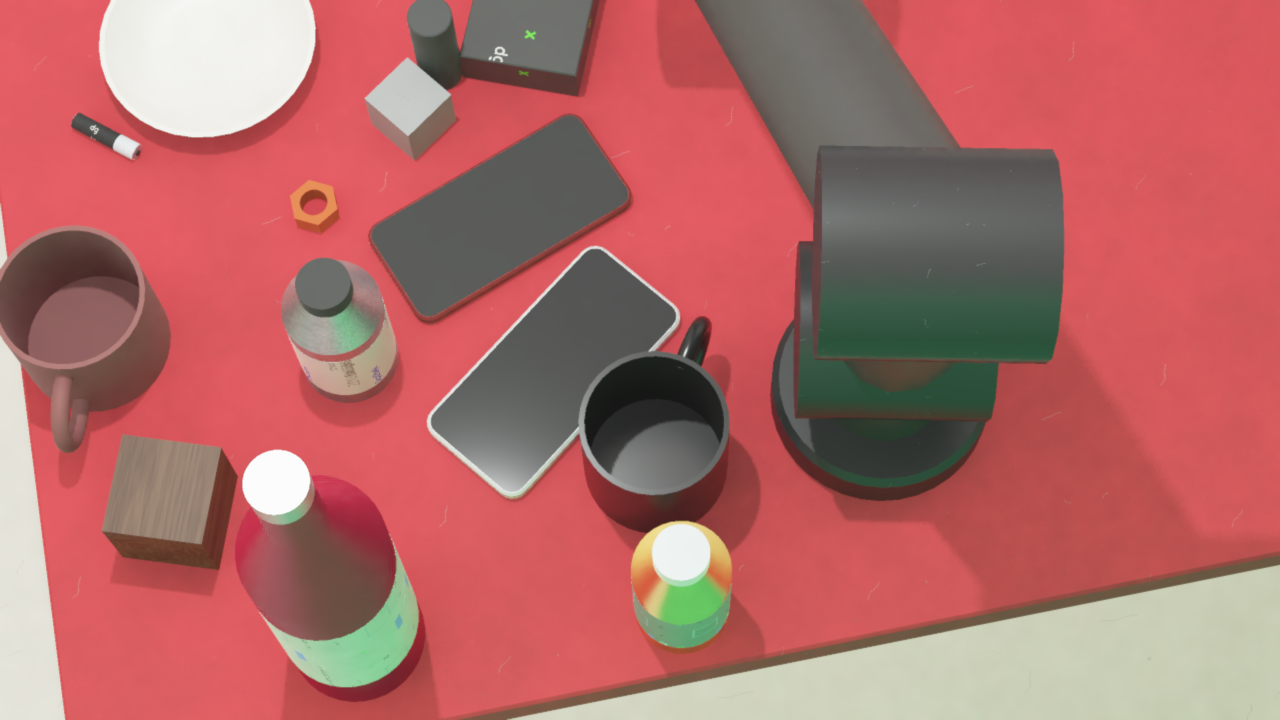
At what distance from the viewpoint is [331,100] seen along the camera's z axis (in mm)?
1545

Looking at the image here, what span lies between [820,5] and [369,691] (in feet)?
1.494

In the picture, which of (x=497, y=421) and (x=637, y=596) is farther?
(x=497, y=421)

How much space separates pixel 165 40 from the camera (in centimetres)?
155.6

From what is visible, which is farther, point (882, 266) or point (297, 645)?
point (297, 645)

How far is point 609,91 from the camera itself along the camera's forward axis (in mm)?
1544

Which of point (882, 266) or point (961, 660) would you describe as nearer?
point (882, 266)

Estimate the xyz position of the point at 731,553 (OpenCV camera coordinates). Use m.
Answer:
(0.052, 0.109, 1.447)

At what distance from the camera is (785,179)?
152.2cm

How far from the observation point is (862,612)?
4.707ft

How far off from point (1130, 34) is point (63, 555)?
0.703m

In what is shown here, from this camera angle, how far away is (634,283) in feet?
4.900

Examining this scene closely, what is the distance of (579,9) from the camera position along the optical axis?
1.529 m

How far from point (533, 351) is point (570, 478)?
7.8 cm

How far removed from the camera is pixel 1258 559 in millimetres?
1443

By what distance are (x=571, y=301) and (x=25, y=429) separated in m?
1.106

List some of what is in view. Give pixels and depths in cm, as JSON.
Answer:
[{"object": "block", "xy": [410, 109], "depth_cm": 150.2}, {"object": "bottle", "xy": [681, 586], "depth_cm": 133.3}]

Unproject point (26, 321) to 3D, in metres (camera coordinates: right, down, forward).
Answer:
(-0.356, -0.022, 1.486)
